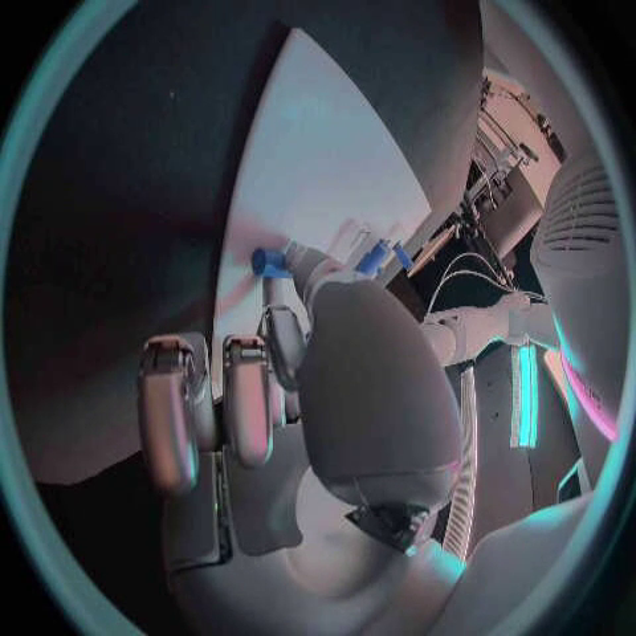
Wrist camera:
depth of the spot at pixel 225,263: 96 millimeters
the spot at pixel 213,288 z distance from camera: 107 millimeters
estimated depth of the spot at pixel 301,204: 102 millimeters
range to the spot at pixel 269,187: 79 millimeters
